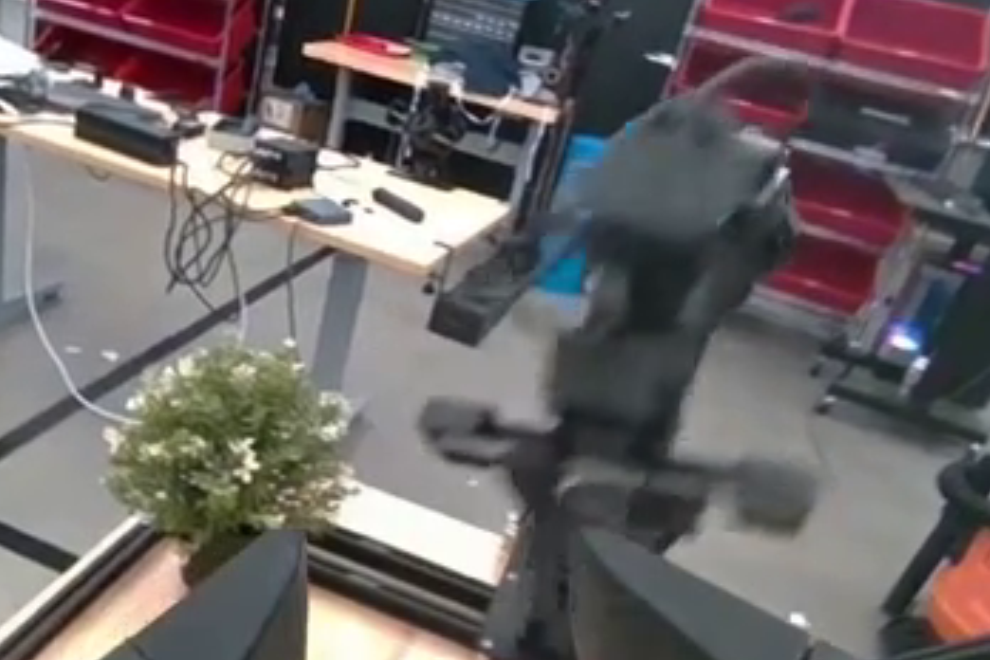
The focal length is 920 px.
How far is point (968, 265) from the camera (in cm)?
388.7
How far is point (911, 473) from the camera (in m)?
3.61
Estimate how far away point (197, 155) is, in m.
2.25
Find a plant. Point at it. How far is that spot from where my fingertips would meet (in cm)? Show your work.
Where the fingertips would meet: pixel (445, 576), depth ~ 11.0 cm
Plant: pixel (229, 467), depth ~ 69.0 cm
Forward = object depth - fingertip depth = 69.0 - 11.0 = 58.0 cm
Right of the fingertips ~ -10.8 cm
Down from the fingertips ~ 2.1 cm
Total distance = sqrt(forward**2 + right**2 + down**2) = sqrt(58.0**2 + (-10.8)**2 + 2.1**2) = 59.0 cm
